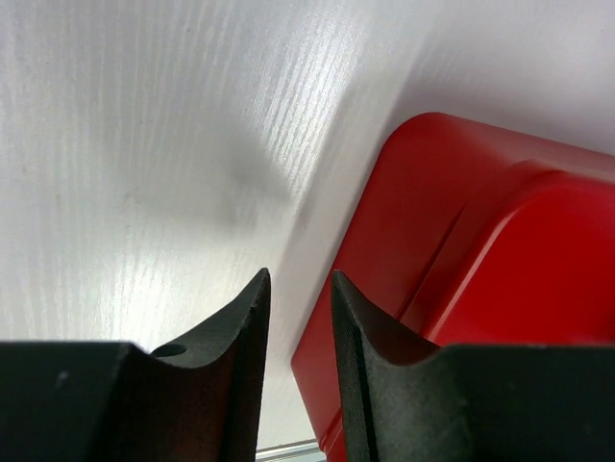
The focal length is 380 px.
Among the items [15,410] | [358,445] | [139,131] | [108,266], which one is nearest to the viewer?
[15,410]

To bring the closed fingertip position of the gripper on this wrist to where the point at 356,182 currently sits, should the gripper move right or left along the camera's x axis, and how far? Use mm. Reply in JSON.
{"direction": "right", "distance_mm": 25}

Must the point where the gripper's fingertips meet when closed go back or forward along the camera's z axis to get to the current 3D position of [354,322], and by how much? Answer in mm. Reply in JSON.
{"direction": "back", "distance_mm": 58}

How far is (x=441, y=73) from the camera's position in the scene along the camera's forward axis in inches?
5.83

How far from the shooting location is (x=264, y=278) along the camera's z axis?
132mm

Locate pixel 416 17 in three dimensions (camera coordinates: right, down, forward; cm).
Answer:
(3.8, -7.6, 13.2)

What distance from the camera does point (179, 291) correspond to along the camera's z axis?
0.555 ft

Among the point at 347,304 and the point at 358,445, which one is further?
the point at 347,304

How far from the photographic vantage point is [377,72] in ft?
0.456

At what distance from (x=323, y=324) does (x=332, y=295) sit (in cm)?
7.0

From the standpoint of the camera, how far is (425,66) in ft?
0.472

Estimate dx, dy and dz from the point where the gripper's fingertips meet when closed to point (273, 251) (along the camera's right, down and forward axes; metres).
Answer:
(-0.013, -0.010, 0.025)

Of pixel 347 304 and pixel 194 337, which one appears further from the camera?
pixel 347 304

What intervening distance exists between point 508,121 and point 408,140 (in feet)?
0.208

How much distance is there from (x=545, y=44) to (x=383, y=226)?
103 millimetres

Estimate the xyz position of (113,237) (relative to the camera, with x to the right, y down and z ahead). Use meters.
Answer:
(-0.074, 0.002, 0.142)

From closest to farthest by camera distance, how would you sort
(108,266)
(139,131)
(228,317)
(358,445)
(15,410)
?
1. (15,410)
2. (358,445)
3. (228,317)
4. (139,131)
5. (108,266)

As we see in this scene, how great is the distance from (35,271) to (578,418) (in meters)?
0.166

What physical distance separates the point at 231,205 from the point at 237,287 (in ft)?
0.153

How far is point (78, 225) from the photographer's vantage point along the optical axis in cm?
13.5

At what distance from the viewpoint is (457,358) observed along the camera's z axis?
1.42 inches

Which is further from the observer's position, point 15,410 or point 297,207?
point 297,207

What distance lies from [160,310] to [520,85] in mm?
190

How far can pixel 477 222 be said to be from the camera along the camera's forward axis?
0.376ft

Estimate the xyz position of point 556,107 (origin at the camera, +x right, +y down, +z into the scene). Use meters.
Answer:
(0.120, -0.061, 0.180)

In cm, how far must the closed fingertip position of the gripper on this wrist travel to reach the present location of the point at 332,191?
4.2

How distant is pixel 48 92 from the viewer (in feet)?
0.354
